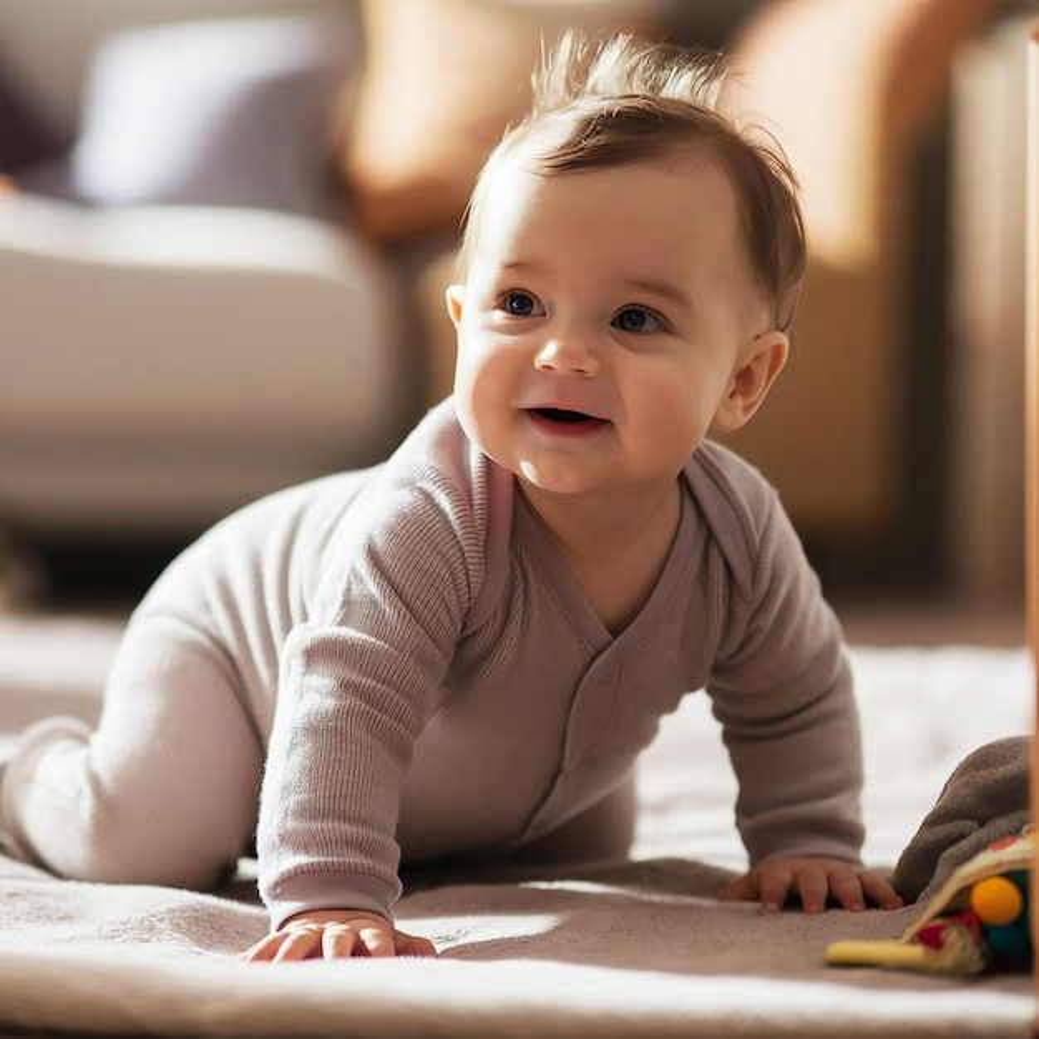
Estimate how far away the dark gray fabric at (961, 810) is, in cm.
143.7
